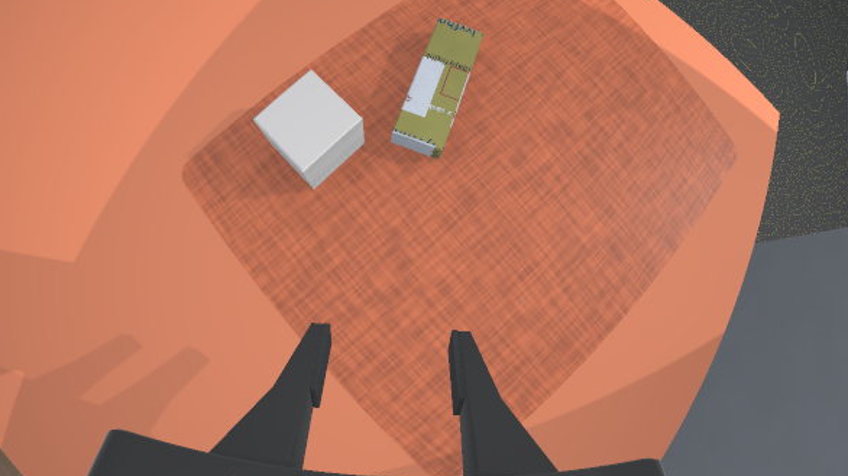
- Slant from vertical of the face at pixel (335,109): 90 degrees
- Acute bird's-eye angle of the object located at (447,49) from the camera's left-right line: 70 degrees
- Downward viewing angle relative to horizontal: 81 degrees
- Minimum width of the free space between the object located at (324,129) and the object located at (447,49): 0.016 m
